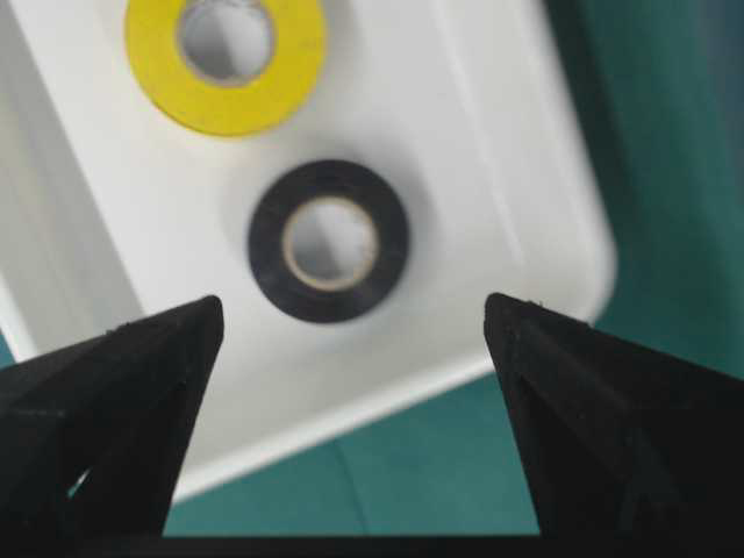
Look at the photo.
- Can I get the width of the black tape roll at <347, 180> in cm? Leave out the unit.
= 6.4
